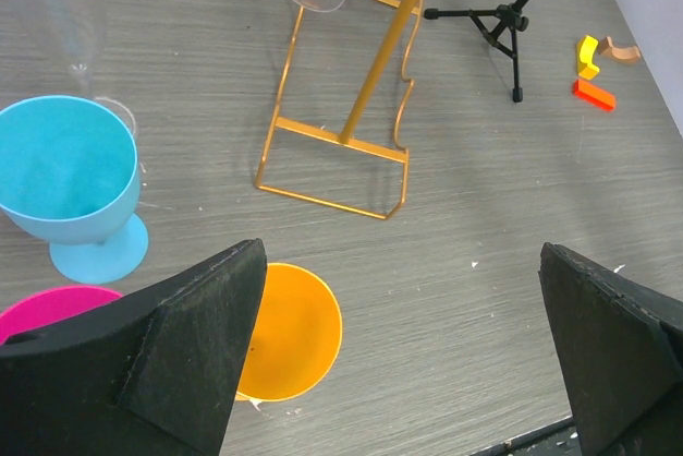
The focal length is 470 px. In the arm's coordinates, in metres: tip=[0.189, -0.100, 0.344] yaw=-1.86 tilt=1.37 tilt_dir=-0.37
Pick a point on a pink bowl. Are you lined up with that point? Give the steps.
Pink bowl: at (51, 306)
Spot straight below the gripper: (261, 375)
Offset right in the picture: about -0.134 m
Offset up in the picture: about 0.013 m
Picture right, in the arm's axes = (cos(yaw), sin(yaw)) = (cos(-1.86), sin(-1.86)) = (-0.285, -0.958)
Picture up, in the arm's axes = (-sin(yaw), cos(yaw)) = (0.958, -0.285)
Move = offset right * picture right + offset up * picture up = -0.134 * (-0.285, -0.958) + 0.013 * (0.958, -0.285) = (0.051, 0.125) m
Target = tip + move = (0.189, -0.100) + (0.051, 0.125) = (0.240, 0.025) m
Distance to move = sqrt(0.051^2 + 0.125^2) = 0.135 m
Lined up (within 0.02 m)? 0.135 >= 0.02, so no
